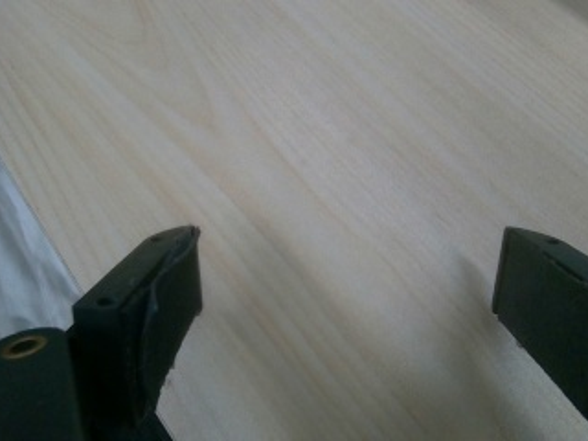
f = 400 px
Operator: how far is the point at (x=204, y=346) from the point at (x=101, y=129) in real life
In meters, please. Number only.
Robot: 0.081
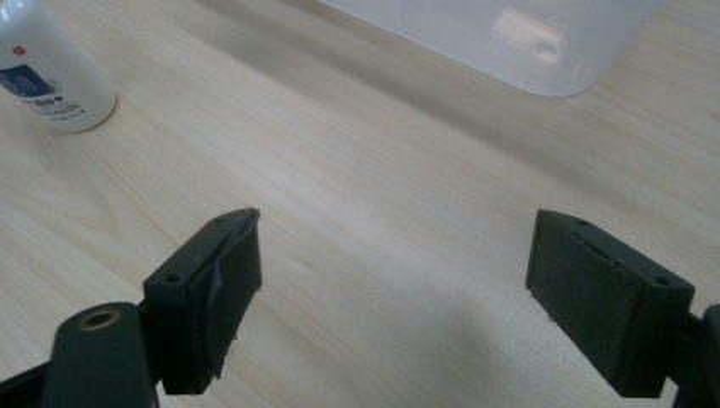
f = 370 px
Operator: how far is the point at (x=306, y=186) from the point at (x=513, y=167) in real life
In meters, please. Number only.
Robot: 0.086
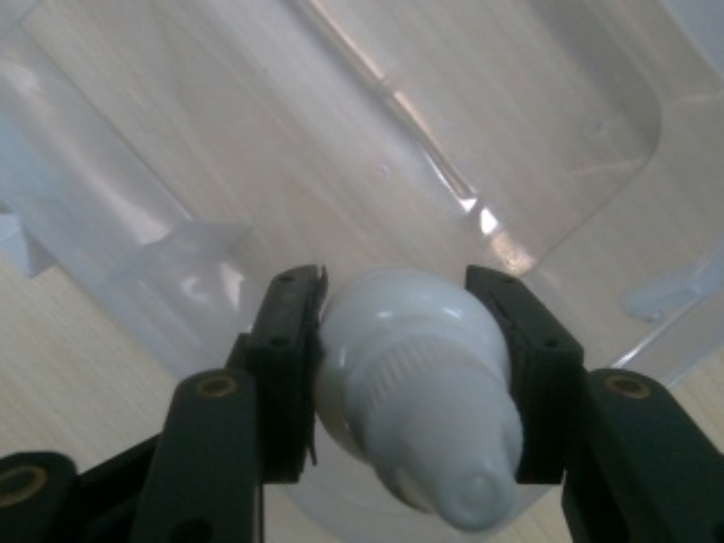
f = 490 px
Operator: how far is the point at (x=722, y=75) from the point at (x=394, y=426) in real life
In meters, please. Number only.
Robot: 0.228
